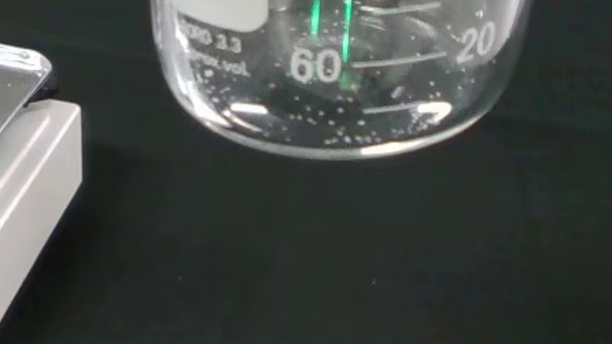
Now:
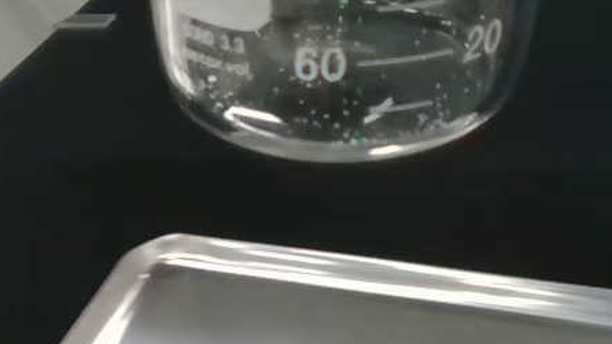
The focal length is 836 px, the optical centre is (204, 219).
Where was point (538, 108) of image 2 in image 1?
[50, 7]
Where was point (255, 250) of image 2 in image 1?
out of view
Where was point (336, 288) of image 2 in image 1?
out of view
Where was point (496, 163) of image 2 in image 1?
[9, 32]
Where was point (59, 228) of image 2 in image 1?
out of view
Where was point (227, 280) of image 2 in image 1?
out of view
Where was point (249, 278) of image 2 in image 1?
out of view
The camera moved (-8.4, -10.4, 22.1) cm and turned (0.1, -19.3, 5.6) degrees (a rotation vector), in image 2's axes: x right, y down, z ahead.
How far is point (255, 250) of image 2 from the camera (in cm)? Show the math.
Same point in image 1: out of view, so can't triangulate
Estimated depth ≈ 26.6 cm
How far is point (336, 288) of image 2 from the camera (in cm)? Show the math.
Same point in image 1: out of view, so can't triangulate
Estimated depth ≈ 24.8 cm
